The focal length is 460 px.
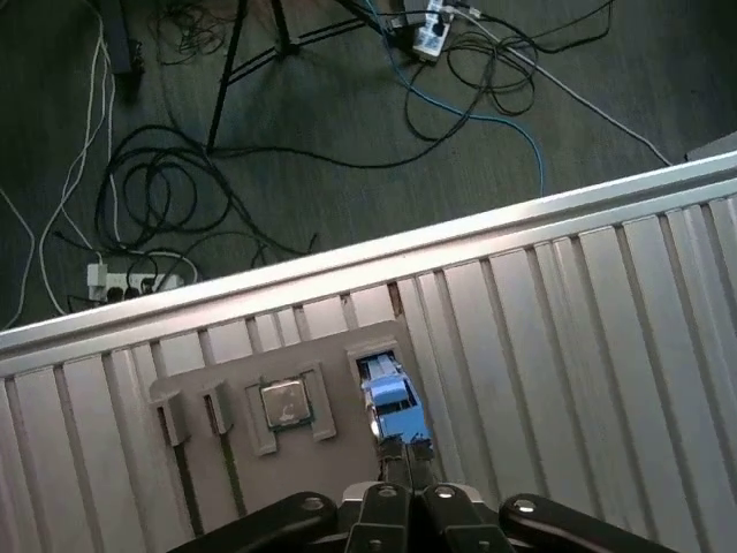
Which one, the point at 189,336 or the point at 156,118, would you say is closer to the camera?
the point at 189,336

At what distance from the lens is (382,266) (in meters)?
0.38

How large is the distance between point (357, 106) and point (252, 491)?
3.525 ft

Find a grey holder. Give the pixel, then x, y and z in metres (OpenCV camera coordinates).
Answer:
[232, 398], at (-0.106, 0.090, 0.354)

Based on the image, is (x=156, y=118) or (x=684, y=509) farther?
(x=156, y=118)

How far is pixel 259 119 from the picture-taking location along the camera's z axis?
1.21m

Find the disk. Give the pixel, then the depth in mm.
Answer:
(394, 403), 215 mm

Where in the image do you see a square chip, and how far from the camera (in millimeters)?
(285, 403), 347 millimeters

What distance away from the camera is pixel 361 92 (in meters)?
1.22

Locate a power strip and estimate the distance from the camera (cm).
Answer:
[127, 281], 117.0 cm

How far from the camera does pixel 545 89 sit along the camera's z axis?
124.0 cm

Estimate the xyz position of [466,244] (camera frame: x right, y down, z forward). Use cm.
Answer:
(8.2, -3.1, 38.0)

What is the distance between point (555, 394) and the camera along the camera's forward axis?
37.4cm

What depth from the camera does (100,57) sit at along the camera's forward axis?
3.974 feet

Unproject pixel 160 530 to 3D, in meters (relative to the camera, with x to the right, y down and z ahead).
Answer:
(-0.165, 0.197, 0.358)

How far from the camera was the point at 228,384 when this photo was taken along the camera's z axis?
35.6cm

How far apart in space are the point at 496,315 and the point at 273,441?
0.21 metres

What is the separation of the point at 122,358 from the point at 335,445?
18.4 cm

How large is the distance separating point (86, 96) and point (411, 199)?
0.91m

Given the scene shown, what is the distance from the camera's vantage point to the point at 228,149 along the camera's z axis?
3.955 feet

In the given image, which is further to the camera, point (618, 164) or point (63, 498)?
point (618, 164)
